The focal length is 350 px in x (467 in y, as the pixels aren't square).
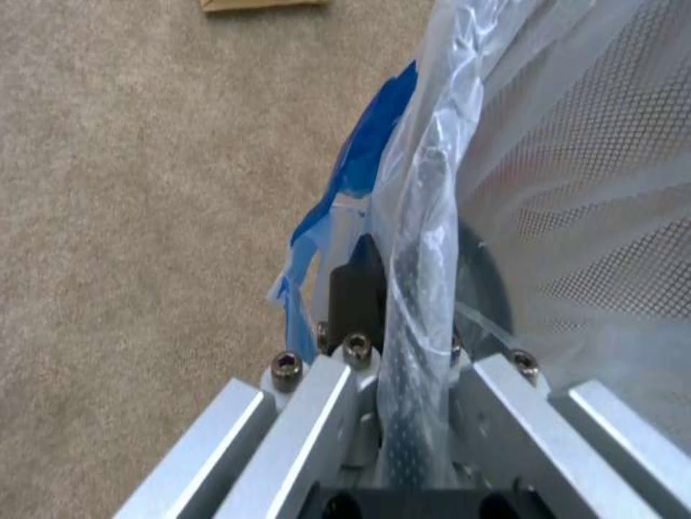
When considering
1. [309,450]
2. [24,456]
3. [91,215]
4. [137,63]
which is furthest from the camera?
[137,63]

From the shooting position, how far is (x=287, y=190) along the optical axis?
483 millimetres

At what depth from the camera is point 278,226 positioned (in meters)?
0.465

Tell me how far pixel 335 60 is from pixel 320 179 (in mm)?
165

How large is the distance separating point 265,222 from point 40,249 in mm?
243

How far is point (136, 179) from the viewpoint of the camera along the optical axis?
0.425 meters

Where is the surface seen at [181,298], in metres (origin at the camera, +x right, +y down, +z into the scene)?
(-0.188, 0.032, 0.407)

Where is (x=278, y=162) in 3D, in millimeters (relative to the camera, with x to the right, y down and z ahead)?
(-91, -103, 490)

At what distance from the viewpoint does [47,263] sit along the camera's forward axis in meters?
0.374

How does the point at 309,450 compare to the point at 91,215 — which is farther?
the point at 91,215

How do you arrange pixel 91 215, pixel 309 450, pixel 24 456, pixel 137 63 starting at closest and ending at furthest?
pixel 309 450
pixel 24 456
pixel 91 215
pixel 137 63

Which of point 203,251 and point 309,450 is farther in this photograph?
point 203,251

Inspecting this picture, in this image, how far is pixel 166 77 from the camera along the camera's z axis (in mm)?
470

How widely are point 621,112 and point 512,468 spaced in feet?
0.471

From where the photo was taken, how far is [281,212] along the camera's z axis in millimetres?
472

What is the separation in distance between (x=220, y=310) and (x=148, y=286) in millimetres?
81

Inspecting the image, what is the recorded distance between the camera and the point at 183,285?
41.1 centimetres

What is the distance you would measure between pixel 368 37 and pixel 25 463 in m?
0.608

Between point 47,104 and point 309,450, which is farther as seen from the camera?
point 47,104

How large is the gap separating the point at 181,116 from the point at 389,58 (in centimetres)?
34.1

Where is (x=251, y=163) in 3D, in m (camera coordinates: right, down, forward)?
(-0.125, -0.099, 0.477)

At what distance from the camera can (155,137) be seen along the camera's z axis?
0.445 meters

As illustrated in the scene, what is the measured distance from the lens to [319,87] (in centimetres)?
54.2
